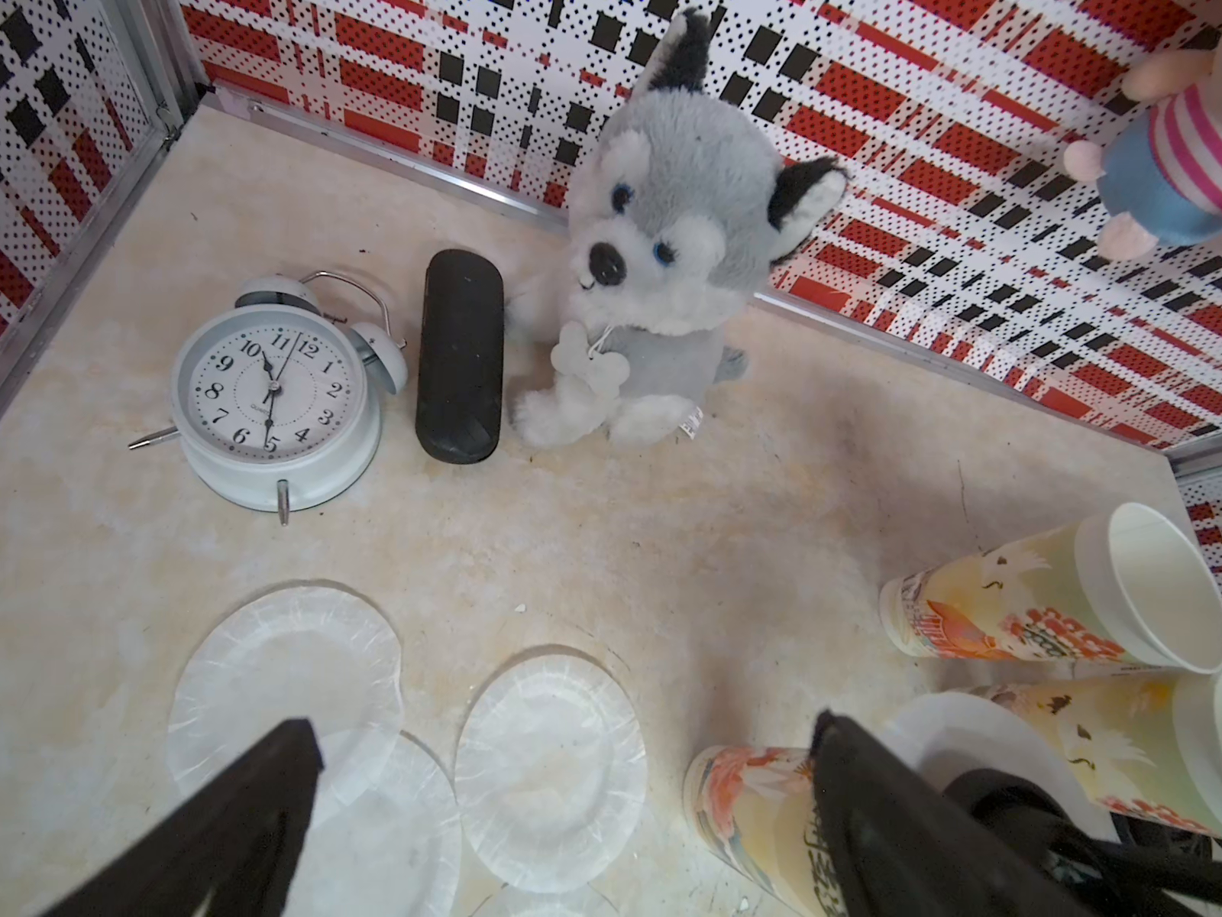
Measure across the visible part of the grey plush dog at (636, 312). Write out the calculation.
Real size ≈ 21.2 cm
Edge pixels: (563, 444), (746, 116)
Apparent size = √((746 − 563)² + (444 − 116)²) = 376 px
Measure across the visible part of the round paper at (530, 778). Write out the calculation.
Real size ≈ 11.8 cm
Edge pixels: (457, 797), (644, 751)
Apparent size = √((644 − 457)² + (797 − 751)²) = 193 px
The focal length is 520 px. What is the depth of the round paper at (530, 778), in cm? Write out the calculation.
Distance = focal length × real size / apparent size = 520 × 11.8 / 193 = 31.8 cm
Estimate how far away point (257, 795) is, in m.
0.08
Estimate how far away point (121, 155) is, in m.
0.41
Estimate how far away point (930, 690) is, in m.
0.42
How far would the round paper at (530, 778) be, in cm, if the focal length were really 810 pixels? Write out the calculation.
Distance = focal length × real size / apparent size = 810 × 11.8 / 193 = 49.5 cm
